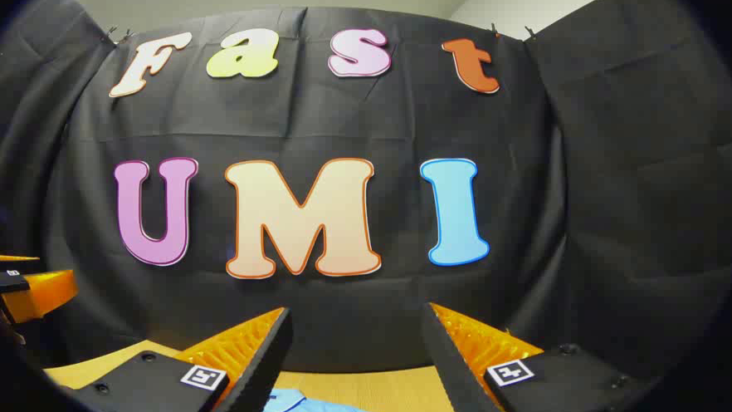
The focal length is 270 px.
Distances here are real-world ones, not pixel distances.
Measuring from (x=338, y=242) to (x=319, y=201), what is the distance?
0.370ft

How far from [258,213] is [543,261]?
834mm

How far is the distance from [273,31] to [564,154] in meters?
1.163

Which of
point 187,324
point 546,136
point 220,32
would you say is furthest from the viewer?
point 546,136

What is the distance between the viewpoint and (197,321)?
0.511 meters

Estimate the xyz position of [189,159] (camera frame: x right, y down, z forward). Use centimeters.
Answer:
(-44.2, -12.4, 55.0)

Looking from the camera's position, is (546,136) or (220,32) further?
(546,136)

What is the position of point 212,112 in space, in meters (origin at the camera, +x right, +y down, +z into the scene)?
(-0.421, -0.283, 0.594)

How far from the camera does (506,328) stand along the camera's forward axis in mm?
650

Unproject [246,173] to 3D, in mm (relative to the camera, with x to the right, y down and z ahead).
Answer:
(-281, -85, 577)

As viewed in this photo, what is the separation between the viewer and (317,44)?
72.1 cm

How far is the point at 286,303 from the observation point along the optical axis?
547 mm

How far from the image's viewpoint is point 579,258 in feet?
2.118

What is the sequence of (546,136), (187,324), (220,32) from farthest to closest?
(546,136)
(220,32)
(187,324)

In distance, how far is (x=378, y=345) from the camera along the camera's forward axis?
0.570 metres

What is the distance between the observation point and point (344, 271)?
0.574 meters

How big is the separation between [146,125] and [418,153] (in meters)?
0.794

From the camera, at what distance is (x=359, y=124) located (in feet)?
2.247

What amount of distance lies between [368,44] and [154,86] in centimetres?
74.6

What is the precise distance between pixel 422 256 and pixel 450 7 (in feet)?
8.493

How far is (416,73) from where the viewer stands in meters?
0.779

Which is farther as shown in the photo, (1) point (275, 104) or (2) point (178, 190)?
(1) point (275, 104)
